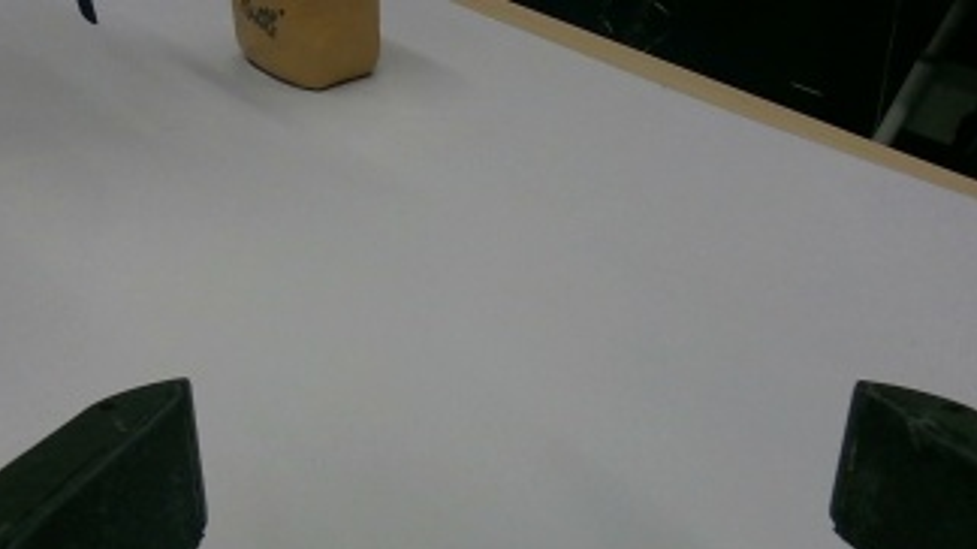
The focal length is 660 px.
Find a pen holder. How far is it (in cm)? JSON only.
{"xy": [309, 37], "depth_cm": 33.9}
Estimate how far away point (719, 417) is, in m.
0.213
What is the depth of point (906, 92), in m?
1.378
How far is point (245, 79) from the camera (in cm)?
36.3
